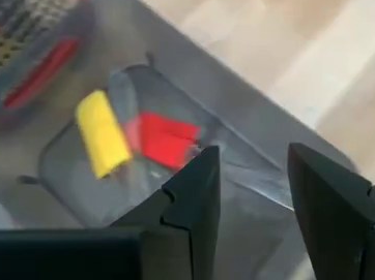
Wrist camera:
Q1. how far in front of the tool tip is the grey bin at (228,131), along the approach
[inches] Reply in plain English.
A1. Ignoring sideways offset, the grey bin at (228,131) is ahead of the fingertips along the approach axis by 5.2 inches.

